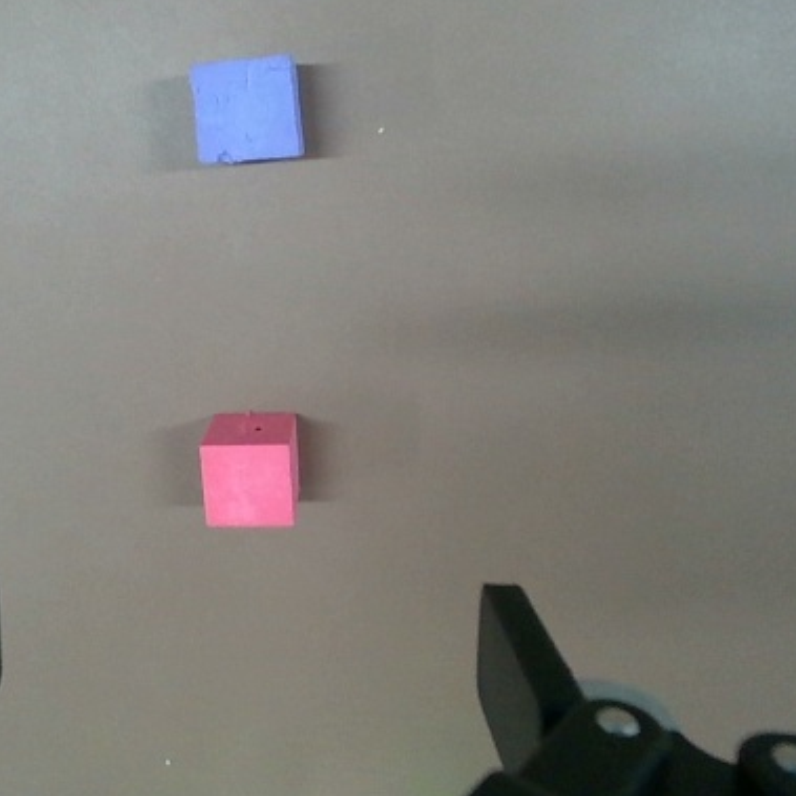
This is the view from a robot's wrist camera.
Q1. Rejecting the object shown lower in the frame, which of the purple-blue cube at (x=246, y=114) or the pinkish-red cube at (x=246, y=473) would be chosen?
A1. the purple-blue cube

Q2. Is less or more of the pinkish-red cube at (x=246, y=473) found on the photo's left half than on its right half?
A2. more

